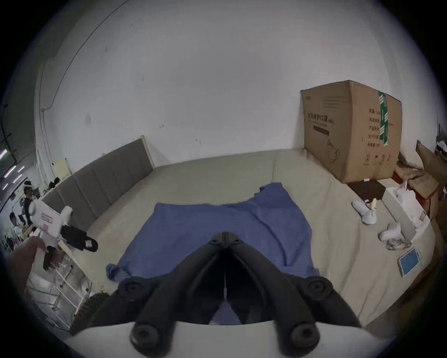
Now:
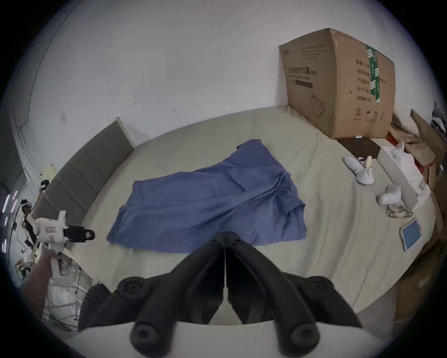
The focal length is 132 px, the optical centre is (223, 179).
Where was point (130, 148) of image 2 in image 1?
[150, 168]
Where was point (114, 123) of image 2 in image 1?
[138, 141]
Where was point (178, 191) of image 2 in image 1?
[204, 222]
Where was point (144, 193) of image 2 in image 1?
[167, 218]
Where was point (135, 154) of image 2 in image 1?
[156, 175]
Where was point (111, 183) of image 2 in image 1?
[128, 198]
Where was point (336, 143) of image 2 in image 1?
[346, 188]
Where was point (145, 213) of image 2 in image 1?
[168, 237]
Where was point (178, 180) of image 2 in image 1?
[203, 211]
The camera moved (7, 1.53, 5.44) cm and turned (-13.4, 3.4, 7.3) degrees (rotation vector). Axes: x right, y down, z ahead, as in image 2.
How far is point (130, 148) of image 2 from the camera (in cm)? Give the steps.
In image 1: (150, 168)
Lens distortion: too large to triangulate
Depth by eye ≈ 110.8 cm
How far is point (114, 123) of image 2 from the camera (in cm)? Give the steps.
In image 1: (138, 141)
Lens distortion: too large to triangulate
Depth by eye ≈ 90.0 cm
